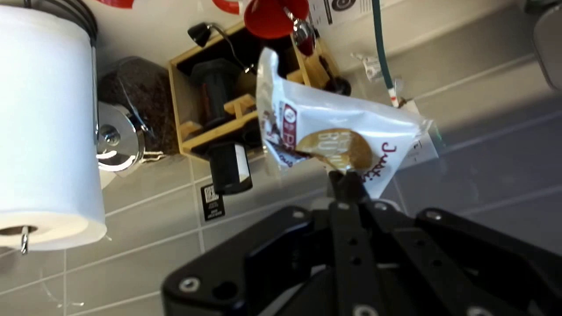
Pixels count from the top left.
point column 34, row 157 compared to the shiny white snack packet near column 335, row 125, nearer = shiny white snack packet near column 335, row 125
measured distance the shiny white snack packet near column 335, row 125 to point column 42, row 230 (centimeters) = 40
point column 191, row 104/point column 42, row 230 closer to camera = point column 42, row 230
camera depth of point column 212, row 261 (centimeters) = 9
point column 519, row 45 observed depth (centimeters) = 51
point column 423, row 64 depth (from camera) (centimeters) = 57
distance camera to point column 272, row 207 (centimeters) = 61
